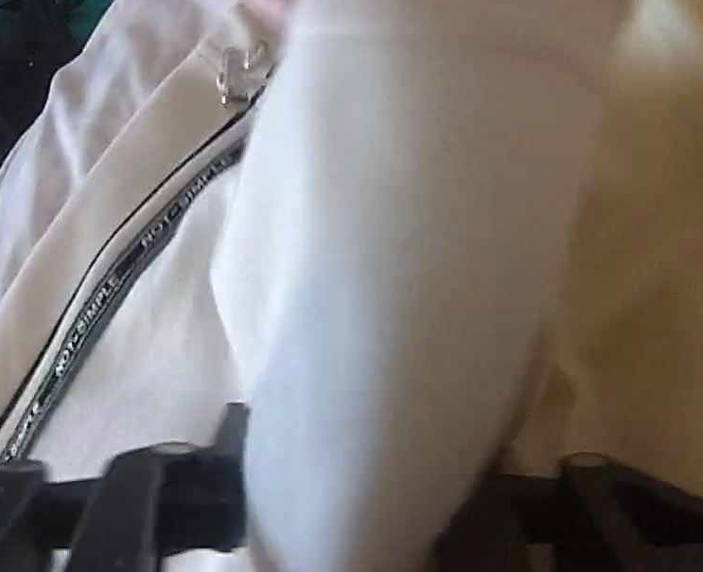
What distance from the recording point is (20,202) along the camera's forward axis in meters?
0.340

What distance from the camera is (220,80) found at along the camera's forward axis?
0.281 m

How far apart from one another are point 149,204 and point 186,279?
5.3 cm

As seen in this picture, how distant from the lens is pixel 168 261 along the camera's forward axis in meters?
0.249

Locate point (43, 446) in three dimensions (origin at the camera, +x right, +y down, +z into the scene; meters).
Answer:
(-0.114, 0.061, 0.242)

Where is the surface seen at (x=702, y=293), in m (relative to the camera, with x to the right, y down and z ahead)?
(0.067, 0.002, 0.123)

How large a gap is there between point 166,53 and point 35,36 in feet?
2.291

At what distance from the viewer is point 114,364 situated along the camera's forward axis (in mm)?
240

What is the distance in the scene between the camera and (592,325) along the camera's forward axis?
0.133 m

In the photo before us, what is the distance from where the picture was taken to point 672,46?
149 mm

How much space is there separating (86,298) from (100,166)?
0.240 feet

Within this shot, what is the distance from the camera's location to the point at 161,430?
20.8 centimetres

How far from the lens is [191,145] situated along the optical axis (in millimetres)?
274

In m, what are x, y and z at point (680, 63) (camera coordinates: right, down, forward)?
(0.077, -0.050, 0.146)

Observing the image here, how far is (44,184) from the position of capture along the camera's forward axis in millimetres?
330
